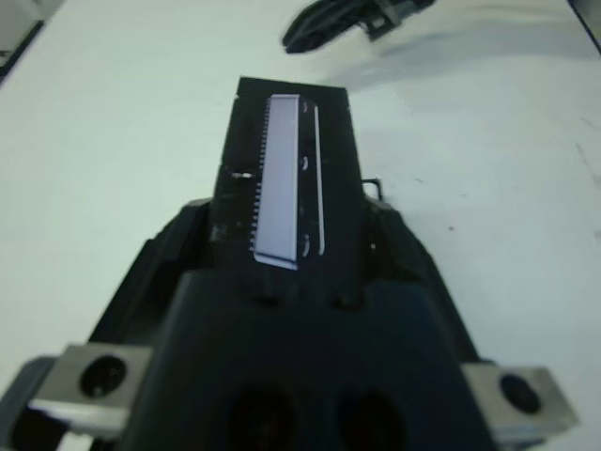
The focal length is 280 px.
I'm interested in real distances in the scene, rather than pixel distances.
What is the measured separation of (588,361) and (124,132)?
1.530ft

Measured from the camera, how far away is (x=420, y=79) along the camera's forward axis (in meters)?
0.27

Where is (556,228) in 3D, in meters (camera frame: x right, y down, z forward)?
(0.188, 0.001, 0.189)

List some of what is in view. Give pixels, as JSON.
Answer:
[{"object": "lid", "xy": [288, 169]}]

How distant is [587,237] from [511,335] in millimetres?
90

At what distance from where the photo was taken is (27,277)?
10.86 inches

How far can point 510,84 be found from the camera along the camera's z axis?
0.810 feet

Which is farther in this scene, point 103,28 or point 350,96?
point 103,28

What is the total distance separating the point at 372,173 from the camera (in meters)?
0.24

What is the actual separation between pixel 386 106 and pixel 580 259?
19.3 cm

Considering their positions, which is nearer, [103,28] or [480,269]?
[480,269]

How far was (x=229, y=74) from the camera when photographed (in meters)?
0.34

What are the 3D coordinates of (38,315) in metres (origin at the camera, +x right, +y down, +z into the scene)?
(-0.231, 0.082, 0.254)

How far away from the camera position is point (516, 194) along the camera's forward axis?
205 millimetres

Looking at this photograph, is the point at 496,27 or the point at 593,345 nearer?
the point at 593,345

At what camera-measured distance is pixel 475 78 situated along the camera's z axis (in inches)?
10.17

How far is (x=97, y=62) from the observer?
17.06 inches
